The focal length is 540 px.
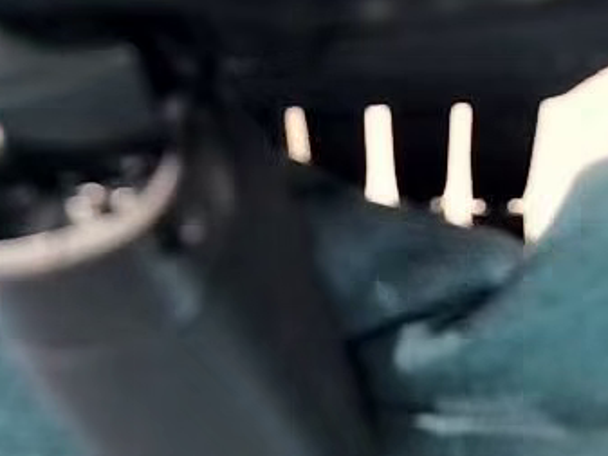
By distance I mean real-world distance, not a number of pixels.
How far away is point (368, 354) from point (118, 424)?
4.3cm

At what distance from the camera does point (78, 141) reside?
69 mm

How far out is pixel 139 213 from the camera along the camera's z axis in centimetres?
6.4

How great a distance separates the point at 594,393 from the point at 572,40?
0.066 metres

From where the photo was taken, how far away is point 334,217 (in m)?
0.105

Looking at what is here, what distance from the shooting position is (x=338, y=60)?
6.7 cm

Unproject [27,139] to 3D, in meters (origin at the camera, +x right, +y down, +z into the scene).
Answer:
(-0.031, -0.010, 0.070)

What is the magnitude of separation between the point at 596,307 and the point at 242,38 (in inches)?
2.94

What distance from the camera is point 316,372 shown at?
0.085 metres

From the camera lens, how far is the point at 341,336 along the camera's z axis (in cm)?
9.6

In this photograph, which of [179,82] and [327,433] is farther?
[327,433]

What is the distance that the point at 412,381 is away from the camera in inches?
3.94

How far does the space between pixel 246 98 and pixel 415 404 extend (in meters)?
0.063

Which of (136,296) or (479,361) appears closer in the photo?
(136,296)

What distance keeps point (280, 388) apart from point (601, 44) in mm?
62

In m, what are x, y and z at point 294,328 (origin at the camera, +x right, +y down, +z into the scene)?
(-0.001, 0.015, 0.081)

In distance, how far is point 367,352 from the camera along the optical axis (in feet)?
0.337

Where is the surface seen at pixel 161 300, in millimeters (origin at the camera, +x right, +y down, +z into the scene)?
(-16, 8, 67)

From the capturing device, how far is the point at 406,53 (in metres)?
0.063

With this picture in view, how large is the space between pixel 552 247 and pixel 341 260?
0.039 m

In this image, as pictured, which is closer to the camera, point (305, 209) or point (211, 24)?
point (211, 24)
